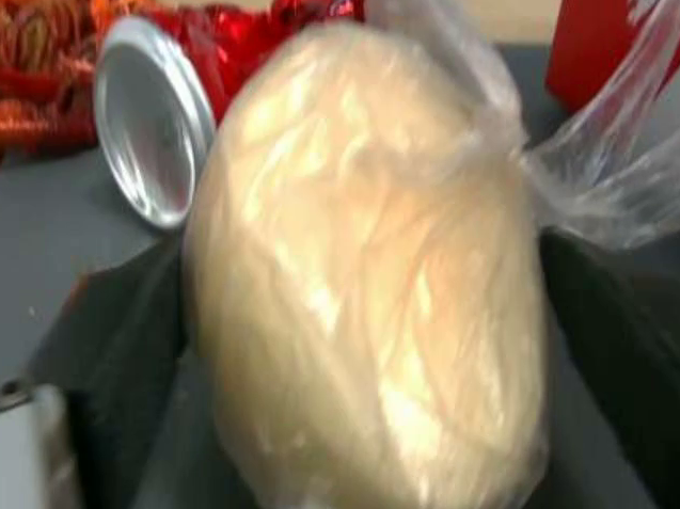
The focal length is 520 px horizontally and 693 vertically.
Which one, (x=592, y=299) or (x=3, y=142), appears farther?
(x=3, y=142)

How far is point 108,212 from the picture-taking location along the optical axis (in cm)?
19.2

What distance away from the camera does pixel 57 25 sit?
26.3 centimetres

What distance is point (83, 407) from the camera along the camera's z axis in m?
0.08

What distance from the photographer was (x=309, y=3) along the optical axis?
23.6 centimetres

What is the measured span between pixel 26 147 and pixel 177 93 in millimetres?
101

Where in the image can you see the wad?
(370, 271)

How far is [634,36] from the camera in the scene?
0.19 metres

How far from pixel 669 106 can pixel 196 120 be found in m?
0.16

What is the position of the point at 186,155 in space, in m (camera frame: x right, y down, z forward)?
(-0.049, -0.024, 0.166)

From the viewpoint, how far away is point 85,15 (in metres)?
0.28

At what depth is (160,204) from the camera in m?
0.18

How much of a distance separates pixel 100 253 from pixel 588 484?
15.5cm

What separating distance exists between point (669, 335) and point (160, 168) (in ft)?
0.49

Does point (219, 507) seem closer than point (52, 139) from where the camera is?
Yes

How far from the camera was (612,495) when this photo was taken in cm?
12.4

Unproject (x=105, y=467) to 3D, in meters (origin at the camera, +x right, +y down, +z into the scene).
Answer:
(-0.039, 0.026, 0.085)

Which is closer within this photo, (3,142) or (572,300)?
(572,300)
